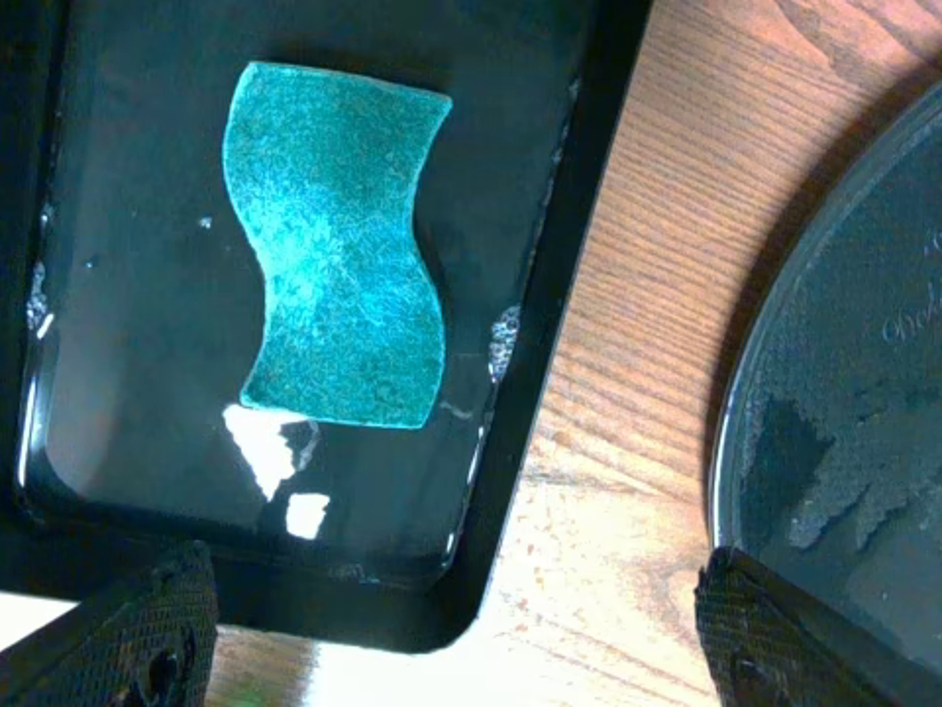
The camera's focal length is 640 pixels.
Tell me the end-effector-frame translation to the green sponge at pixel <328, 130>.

Go 0.041 m to the left, 0.046 m up and 0.145 m forward.

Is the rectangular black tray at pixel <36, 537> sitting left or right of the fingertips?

Left for the rectangular black tray at pixel <36, 537>.

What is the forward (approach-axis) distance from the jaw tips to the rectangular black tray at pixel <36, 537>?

About 0.111 m along the axis.

